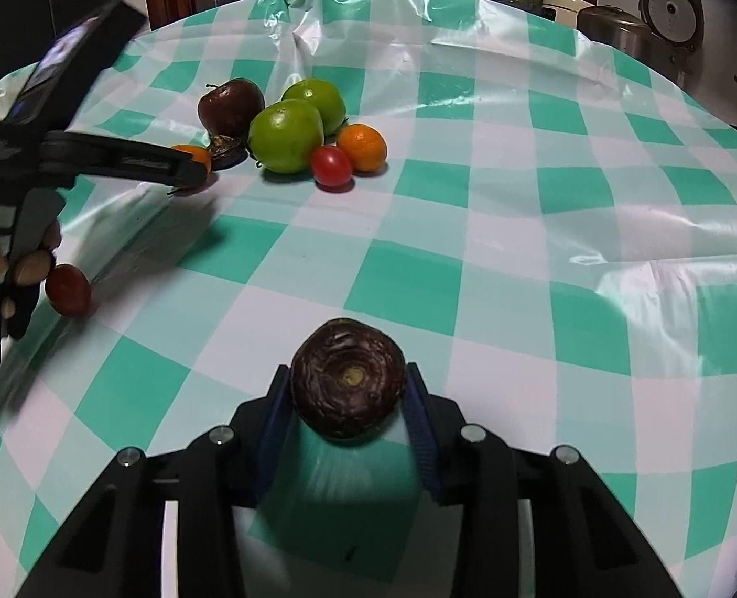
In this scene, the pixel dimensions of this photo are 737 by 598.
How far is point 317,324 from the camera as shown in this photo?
157 mm

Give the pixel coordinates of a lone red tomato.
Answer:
(68, 289)

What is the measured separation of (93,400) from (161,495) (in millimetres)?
107

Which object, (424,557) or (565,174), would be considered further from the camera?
(565,174)

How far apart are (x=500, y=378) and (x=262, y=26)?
1.356 ft

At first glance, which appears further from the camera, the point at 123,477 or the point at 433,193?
the point at 433,193

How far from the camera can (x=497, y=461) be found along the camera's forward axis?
0.220 feet

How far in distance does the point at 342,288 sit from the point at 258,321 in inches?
1.85

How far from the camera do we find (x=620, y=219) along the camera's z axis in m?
0.16

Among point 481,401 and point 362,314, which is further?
point 362,314

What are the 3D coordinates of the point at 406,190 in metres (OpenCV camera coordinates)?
(0.029, -0.082, 0.235)

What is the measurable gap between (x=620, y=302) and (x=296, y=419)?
0.20 m

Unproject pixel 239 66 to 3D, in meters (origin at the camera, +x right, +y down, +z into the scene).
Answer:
(-0.144, -0.269, 0.281)

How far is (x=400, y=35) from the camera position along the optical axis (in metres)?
0.25

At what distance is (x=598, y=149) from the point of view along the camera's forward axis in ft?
0.68

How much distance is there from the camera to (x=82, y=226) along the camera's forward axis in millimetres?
210

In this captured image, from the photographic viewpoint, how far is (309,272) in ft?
0.59

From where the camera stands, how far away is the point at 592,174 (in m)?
0.19
